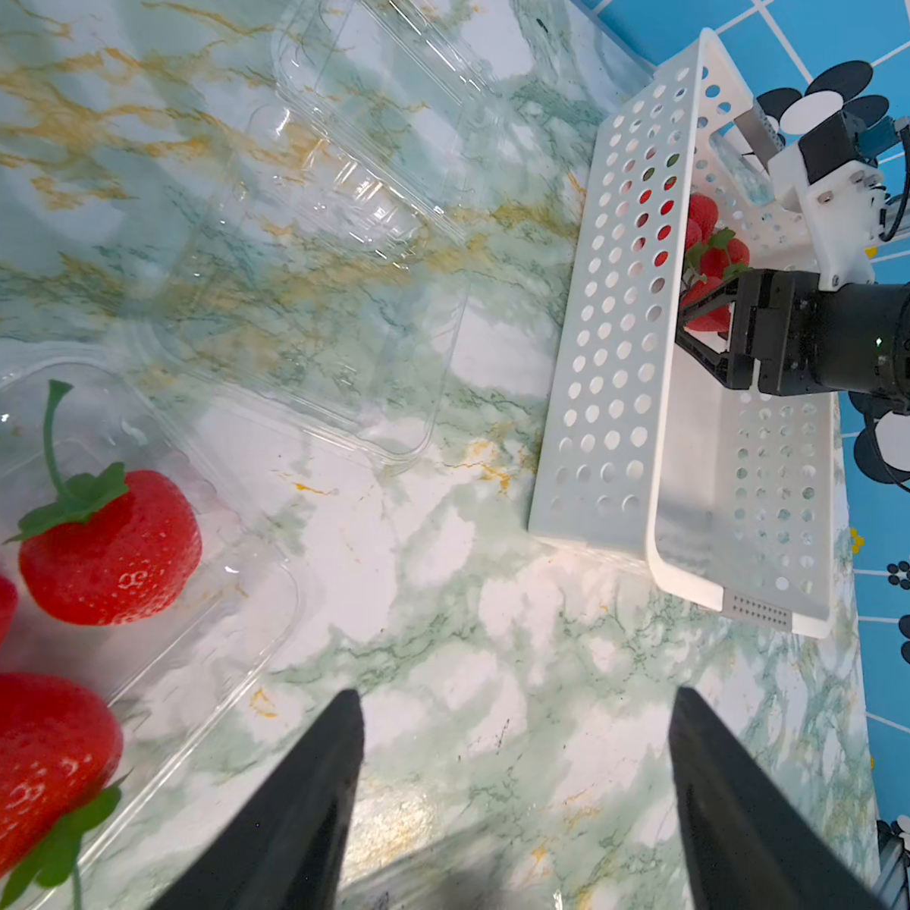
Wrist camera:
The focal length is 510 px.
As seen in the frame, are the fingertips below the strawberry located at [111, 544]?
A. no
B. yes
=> B. yes
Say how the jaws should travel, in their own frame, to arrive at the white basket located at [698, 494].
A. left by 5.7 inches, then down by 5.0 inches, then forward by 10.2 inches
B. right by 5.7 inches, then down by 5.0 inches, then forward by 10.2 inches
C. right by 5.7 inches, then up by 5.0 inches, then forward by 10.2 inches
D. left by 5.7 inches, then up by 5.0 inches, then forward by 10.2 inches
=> B. right by 5.7 inches, then down by 5.0 inches, then forward by 10.2 inches
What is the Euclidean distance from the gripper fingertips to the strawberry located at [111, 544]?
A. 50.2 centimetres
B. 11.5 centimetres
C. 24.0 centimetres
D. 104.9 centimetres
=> B. 11.5 centimetres
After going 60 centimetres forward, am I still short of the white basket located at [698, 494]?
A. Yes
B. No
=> B. No
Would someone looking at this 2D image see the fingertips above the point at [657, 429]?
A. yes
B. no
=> B. no
